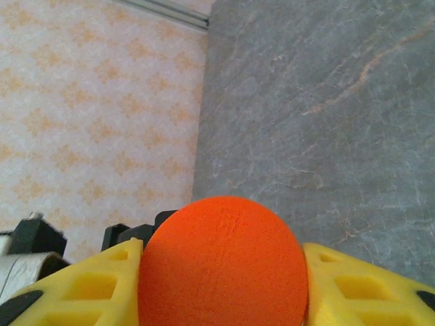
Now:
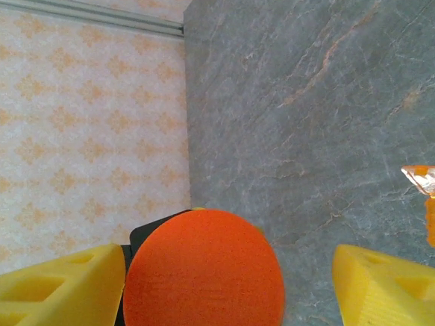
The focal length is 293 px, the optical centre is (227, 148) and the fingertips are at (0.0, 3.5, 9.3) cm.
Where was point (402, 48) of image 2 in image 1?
out of view
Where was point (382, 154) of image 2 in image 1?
[414, 179]
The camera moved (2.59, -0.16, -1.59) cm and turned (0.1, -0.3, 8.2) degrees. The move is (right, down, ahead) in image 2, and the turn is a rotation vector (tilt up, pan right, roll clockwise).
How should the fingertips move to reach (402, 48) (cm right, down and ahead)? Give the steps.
In image 1: out of view, so can't triangulate
Estimated depth ≈ 26.6 cm
Right of the camera ≈ 16.1 cm
Down from the camera ≈ -9.3 cm
Offset = (right, down, depth) - fingertips = (16.1, -9.3, 26.6) - (0.0, 3.5, 9.3) = (16.1, -12.8, 17.3) cm
Is that point where the fingertips would close? no
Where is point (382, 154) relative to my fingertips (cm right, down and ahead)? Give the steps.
In image 1: (414, 179)
Lens distortion: small
Without the rotation = (414, 179) rotated by (-0.1, 0.3, -8.2) degrees = (419, 152)
Disparity in x = 419 - 382 = 37 px
Pixels from centre = 419 - 227 = 192 px
Depth = (focal length * move right - pixels from centre * move ahead) / disparity = (293 * 2.59 - 192 * (-1.59)) / 37 = (758.87 - (-305.28)) / 37 = 1064.15 / 37 = 28.8 cm
Right of the camera ≈ 15.4 cm
Down from the camera ≈ 0.5 cm
Offset = (right, down, depth) - fingertips = (15.4, 0.5, 28.8) - (0.0, 3.5, 9.3) = (15.4, -3.0, 19.5) cm
Is that point where the fingertips would close? no
